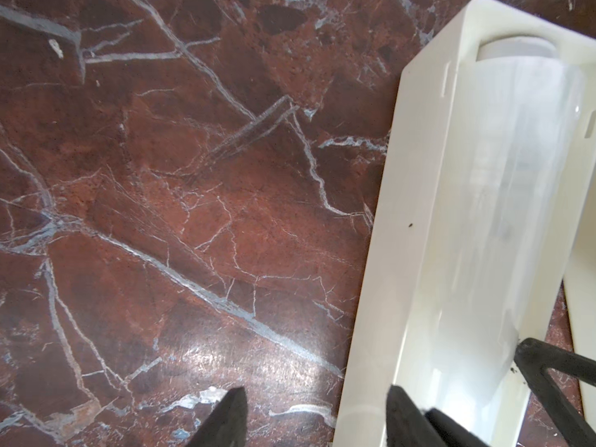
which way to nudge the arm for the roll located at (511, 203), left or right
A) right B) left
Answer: A
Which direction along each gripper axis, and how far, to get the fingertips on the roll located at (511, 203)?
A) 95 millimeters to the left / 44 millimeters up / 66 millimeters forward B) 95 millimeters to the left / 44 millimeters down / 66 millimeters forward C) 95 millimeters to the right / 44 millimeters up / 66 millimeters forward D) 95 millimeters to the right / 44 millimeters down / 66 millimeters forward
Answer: C
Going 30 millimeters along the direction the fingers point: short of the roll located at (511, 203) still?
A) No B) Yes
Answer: B
